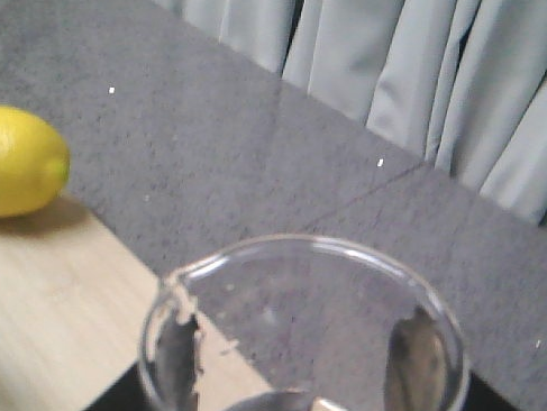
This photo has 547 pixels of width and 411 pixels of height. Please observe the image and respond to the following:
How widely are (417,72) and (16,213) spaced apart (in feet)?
1.213

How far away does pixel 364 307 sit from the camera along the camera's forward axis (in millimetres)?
98

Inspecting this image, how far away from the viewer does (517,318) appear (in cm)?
39.0

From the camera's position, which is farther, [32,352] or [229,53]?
[229,53]

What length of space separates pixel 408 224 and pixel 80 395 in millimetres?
292

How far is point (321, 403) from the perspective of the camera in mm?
114

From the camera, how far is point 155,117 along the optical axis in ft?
1.686

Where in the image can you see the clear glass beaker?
(302, 361)

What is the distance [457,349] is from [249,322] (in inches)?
1.53

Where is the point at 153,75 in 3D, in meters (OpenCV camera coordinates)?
(-0.125, -0.135, 0.584)

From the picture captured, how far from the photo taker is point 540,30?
0.451m

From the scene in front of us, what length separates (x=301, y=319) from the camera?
0.105 metres

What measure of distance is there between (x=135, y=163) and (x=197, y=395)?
1.254 feet

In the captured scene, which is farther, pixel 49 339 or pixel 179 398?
pixel 49 339

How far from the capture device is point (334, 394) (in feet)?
0.350

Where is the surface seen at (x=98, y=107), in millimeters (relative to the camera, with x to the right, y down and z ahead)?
(-157, -88, 507)

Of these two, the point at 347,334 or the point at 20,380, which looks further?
the point at 20,380

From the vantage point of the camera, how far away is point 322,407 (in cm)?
11.3
